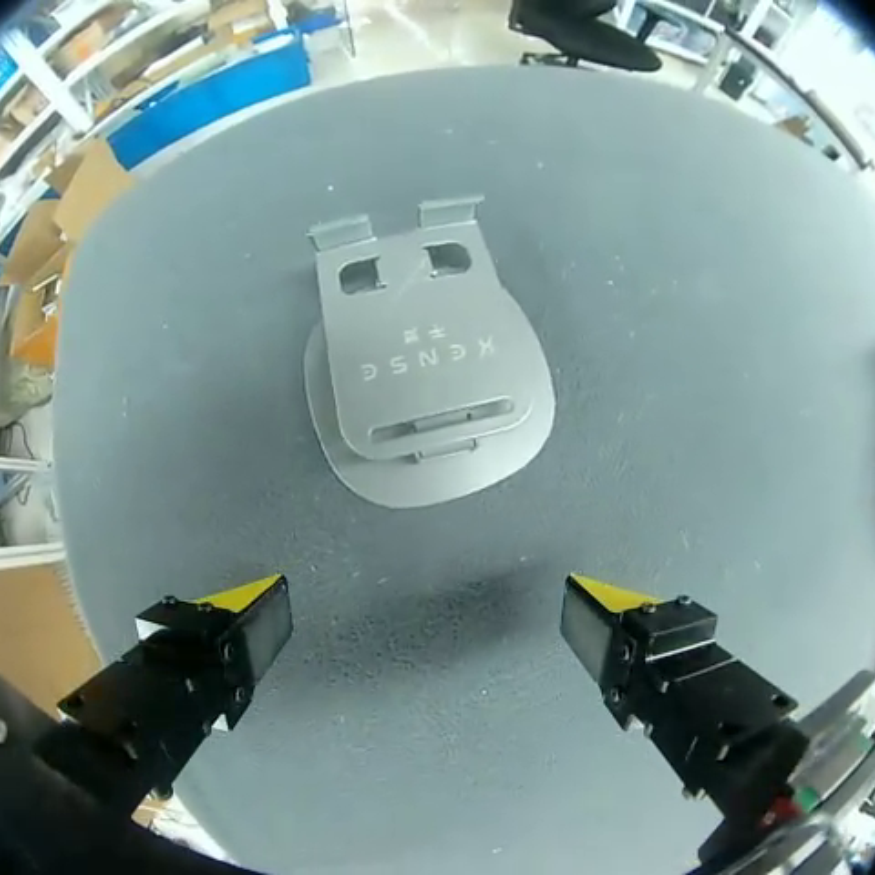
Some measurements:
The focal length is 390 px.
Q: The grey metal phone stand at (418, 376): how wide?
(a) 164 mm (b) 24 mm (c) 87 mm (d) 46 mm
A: c
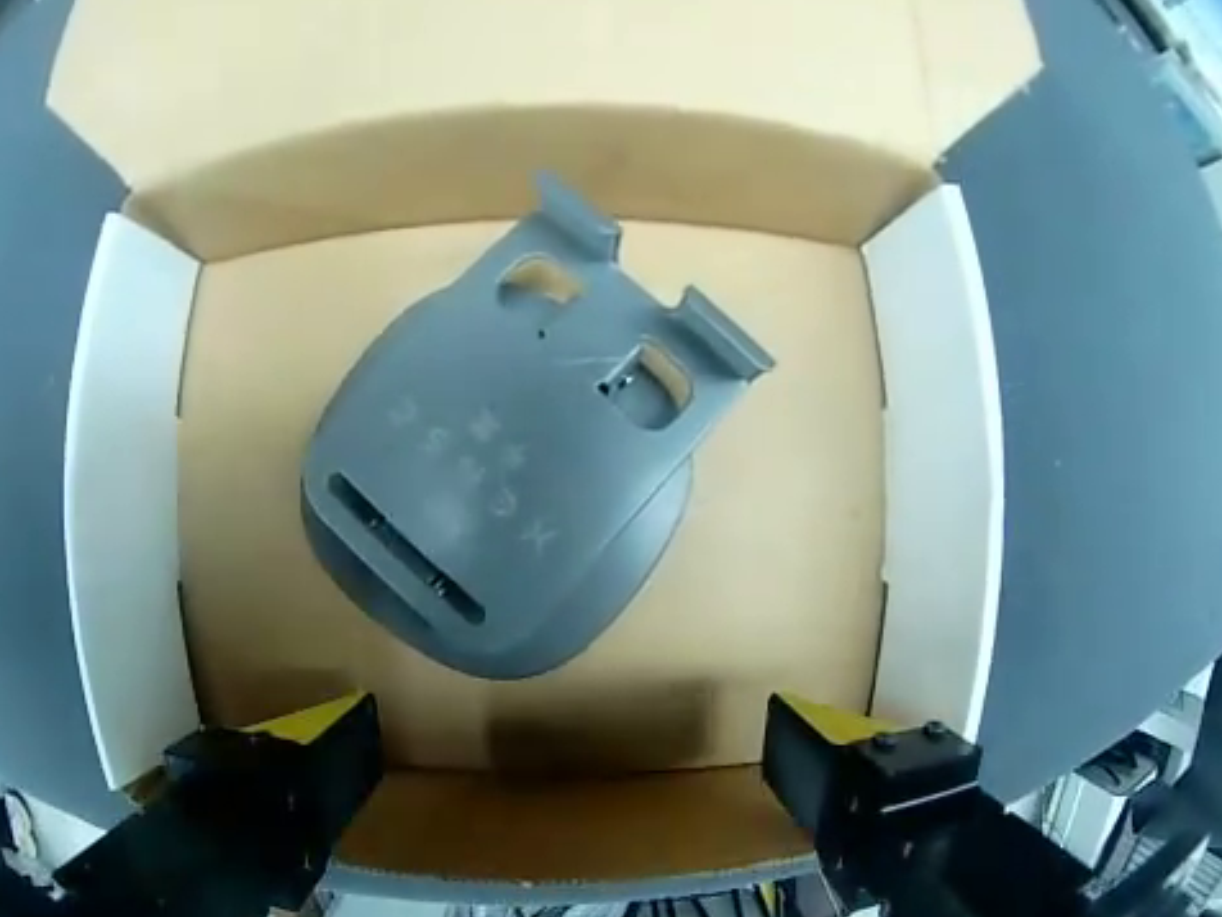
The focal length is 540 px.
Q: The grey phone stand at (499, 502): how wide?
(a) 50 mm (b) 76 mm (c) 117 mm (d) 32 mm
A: b
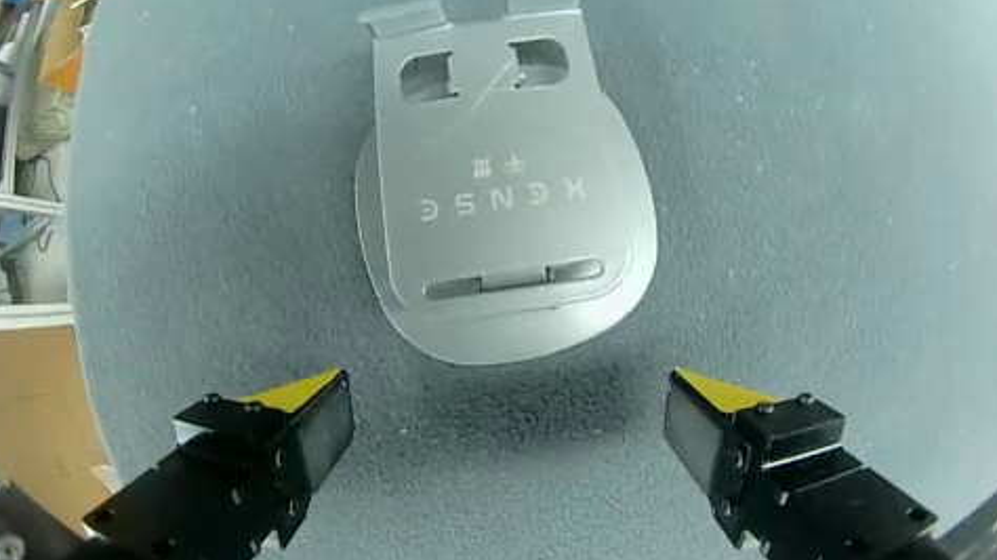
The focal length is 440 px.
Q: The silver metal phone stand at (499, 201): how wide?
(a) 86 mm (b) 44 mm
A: a
